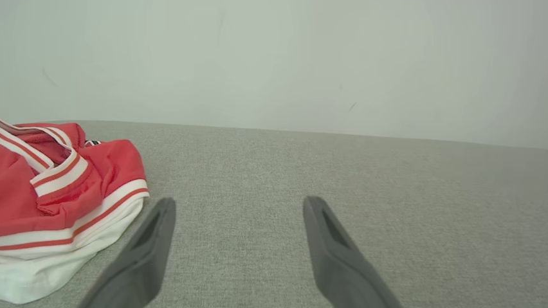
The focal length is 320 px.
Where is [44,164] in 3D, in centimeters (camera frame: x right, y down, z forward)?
(-19.2, 0.7, 23.9)

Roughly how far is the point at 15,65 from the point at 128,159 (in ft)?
1.550

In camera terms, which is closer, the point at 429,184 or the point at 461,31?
the point at 429,184

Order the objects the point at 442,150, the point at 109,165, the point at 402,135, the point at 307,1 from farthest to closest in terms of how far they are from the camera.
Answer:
the point at 402,135 > the point at 307,1 > the point at 442,150 > the point at 109,165

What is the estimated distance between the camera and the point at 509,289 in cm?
23.9

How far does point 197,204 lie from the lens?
10.72 inches

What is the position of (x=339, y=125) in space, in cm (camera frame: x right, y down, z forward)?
(13.5, -5.8, 67.9)

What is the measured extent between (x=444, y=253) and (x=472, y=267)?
2.2cm

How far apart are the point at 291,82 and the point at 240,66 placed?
0.101 metres

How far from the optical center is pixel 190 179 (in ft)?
1.004

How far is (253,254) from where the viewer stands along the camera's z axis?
229mm

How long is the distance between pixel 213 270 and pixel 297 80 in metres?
0.483

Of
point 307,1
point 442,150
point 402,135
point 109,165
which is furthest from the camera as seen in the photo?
point 402,135

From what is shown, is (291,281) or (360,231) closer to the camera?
(291,281)

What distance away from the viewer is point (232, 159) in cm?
36.0

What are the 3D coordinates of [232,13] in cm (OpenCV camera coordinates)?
(-7.3, -24.3, 57.0)

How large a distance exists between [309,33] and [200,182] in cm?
40.6

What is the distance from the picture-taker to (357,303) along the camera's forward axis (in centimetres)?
7.1

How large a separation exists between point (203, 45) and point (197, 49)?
0.013 meters

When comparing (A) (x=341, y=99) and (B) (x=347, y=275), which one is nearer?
(B) (x=347, y=275)

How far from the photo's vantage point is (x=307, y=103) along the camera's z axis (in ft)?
2.138

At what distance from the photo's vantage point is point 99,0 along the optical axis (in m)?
0.529

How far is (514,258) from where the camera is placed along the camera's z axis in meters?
0.269
